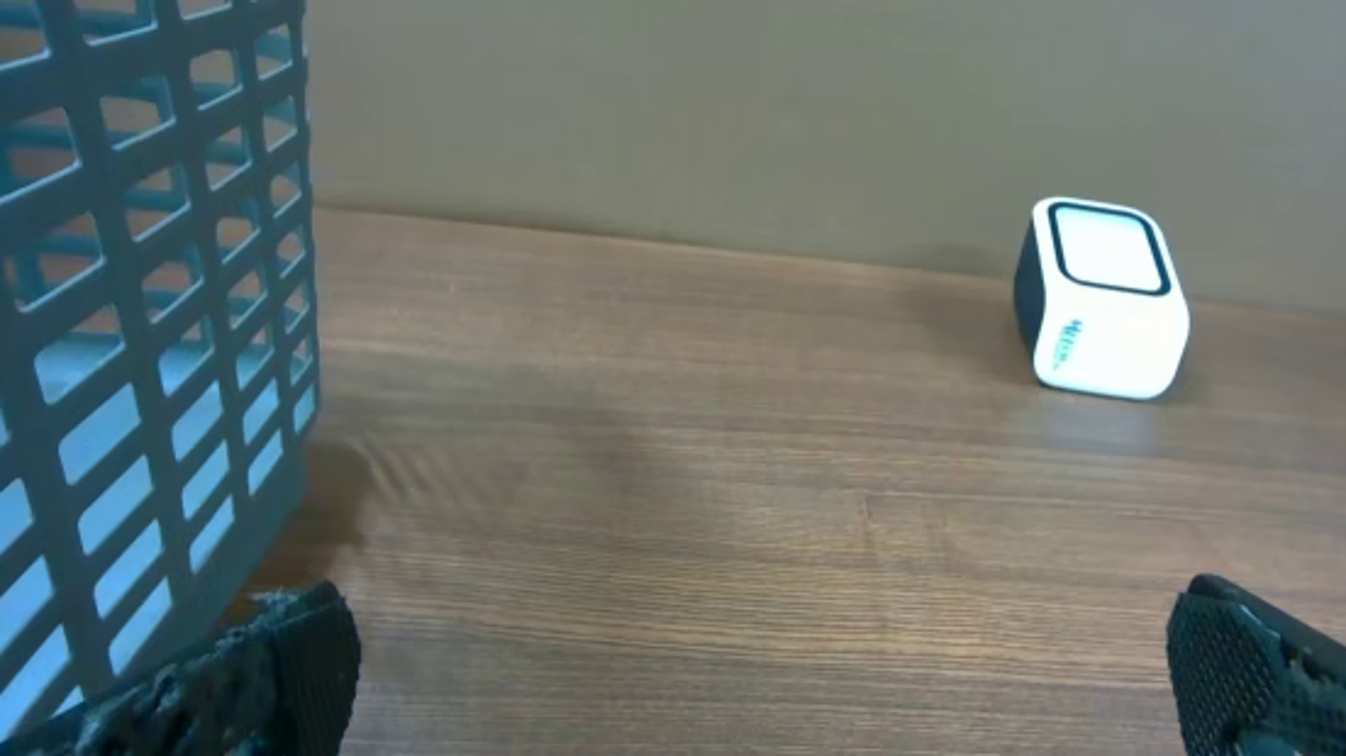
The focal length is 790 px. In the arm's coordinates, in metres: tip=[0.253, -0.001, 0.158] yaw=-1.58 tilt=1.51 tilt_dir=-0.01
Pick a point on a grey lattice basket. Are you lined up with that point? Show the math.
Grey lattice basket: at (113, 157)
Where the gripper would land if it went straight down: below the picture
Error right in the picture ≈ -0.150 m
Error up in the picture ≈ 0.107 m
Picture right, in the arm's axes = (cos(yaw), sin(yaw)) = (cos(-1.58), sin(-1.58)) = (-0.009, -1.000)
Picture up, in the arm's axes = (-sin(yaw), cos(yaw)) = (1.000, -0.009)
Move = error right × picture right + error up × picture up = -0.150 × (-0.009, -1.000) + 0.107 × (1.000, -0.009) = (0.108, 0.149) m
Goal = tip + move = (0.253, -0.001) + (0.108, 0.149) = (0.361, 0.148) m
Length of the move = √(0.108² + 0.149²) = 0.184 m
Lined up (within 0.02 m)? 0.184 ≥ 0.02, so no
